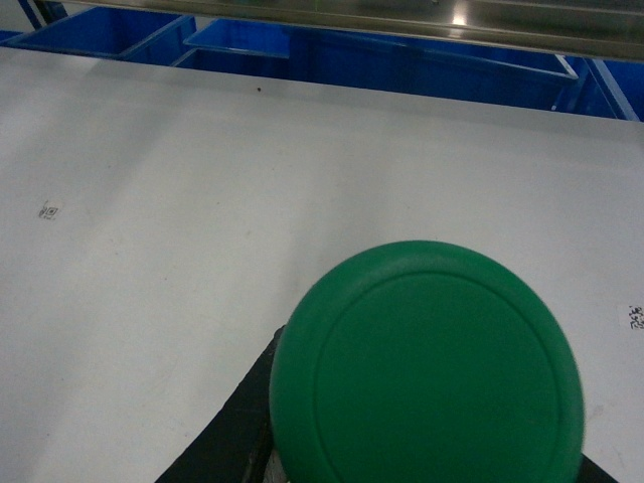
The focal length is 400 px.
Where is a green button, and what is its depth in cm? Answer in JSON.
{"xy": [428, 367], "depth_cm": 6.0}
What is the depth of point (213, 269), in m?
0.31
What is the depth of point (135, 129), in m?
0.41
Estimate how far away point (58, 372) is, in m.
0.26
